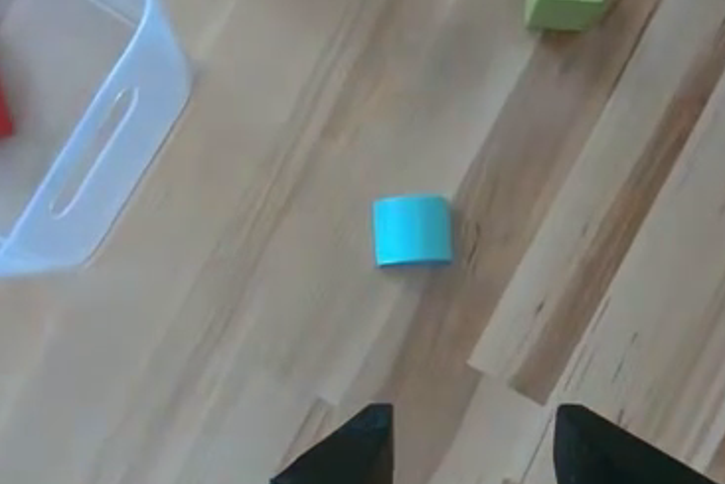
Moving forward 3.1 inches along where it's aimed, does the hand stay short of the teal block?
yep
The teal block: left or right of the hand?
left
